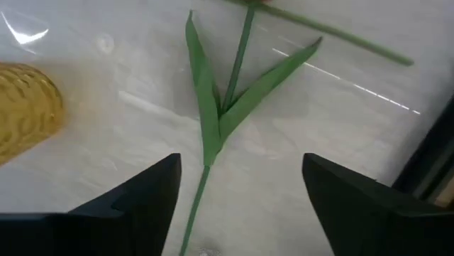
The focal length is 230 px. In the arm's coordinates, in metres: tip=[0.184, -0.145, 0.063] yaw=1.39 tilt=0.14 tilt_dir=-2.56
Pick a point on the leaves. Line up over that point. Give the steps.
Leaves: at (212, 116)
Spot straight below the gripper: (248, 125)
Error right in the picture ≈ -0.027 m
Error up in the picture ≈ 0.008 m
Picture right, in the arm's axes = (cos(yaw), sin(yaw)) = (cos(1.39), sin(1.39)) = (0.180, 0.984)
Picture up, in the arm's axes = (-sin(yaw), cos(yaw)) = (-0.984, 0.180)
Move = error right · picture right + error up · picture up = -0.027 · (0.180, 0.984) + 0.008 · (-0.984, 0.180) = (-0.013, -0.025) m
Target = tip + move = (0.184, -0.145) + (-0.013, -0.025) = (0.171, -0.170) m
Length of the move = √((-0.013)² + (-0.025)²) = 0.028 m
Lined up already (within 0.02 m)? 0.028 ≥ 0.02, so no
